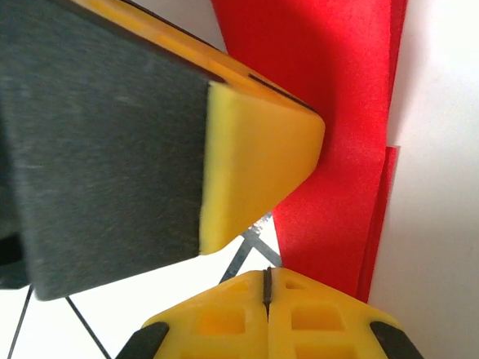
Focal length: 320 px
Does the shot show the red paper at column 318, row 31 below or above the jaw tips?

above

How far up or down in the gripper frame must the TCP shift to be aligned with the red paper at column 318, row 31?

up by 2.6 inches

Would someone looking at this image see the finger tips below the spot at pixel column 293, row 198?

yes

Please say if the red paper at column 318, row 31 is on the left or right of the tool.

right

